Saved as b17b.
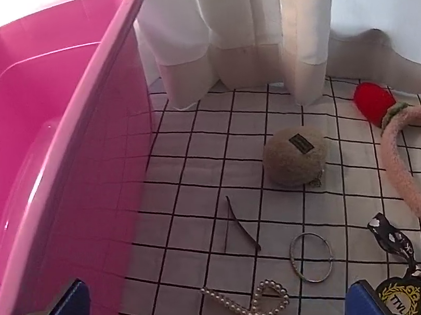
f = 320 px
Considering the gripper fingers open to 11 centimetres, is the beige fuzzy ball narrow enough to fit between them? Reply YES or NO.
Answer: YES
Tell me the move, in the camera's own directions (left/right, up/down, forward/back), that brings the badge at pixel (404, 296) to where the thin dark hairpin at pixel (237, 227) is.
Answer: 15.1 centimetres to the left, 6.0 centimetres up and 8.1 centimetres forward
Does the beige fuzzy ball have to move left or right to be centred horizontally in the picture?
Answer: left
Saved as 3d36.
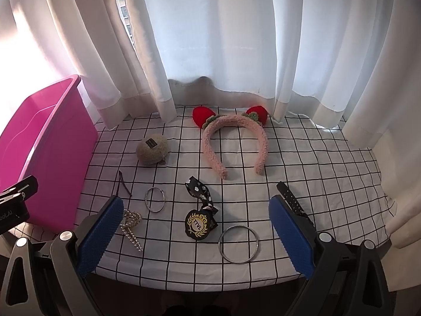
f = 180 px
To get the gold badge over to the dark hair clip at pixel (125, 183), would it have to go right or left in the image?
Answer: left
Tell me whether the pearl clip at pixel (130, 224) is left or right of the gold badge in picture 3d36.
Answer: left
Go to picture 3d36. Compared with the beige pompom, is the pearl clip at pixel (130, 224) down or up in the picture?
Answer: down
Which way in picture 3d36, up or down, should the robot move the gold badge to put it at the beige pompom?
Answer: up
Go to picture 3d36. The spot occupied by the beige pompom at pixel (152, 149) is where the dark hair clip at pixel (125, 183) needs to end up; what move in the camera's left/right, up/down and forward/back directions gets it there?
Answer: 6.4 centimetres to the right, 7.2 centimetres up and 0.2 centimetres back
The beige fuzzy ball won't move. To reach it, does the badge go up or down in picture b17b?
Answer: up
